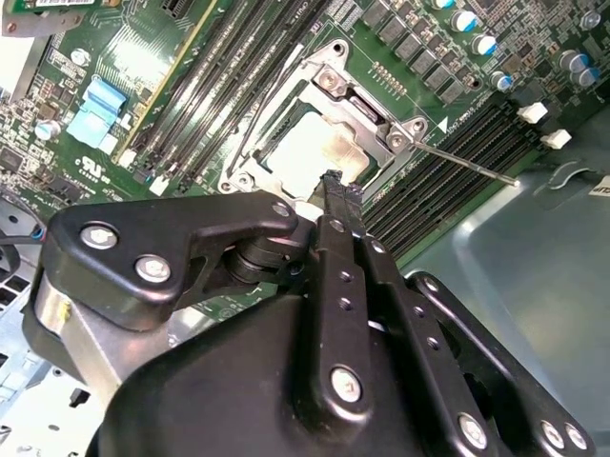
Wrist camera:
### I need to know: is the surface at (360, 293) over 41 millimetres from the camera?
Yes.

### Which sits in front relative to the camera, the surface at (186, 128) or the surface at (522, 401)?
surface at (522, 401)

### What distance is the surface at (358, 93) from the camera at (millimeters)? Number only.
179

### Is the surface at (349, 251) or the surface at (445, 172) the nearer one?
surface at (349, 251)

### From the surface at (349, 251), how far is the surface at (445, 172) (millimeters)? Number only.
121

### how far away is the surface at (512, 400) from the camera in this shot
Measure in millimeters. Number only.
87

